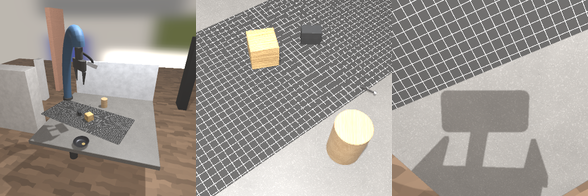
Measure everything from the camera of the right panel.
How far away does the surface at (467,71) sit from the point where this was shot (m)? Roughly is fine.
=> around 0.43 m
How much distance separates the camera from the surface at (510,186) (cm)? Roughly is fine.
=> around 49 cm
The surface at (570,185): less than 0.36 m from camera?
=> no
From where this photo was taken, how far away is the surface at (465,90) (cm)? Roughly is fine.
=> around 44 cm
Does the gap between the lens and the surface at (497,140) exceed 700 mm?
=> no
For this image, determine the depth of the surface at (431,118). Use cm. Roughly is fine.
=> around 47 cm
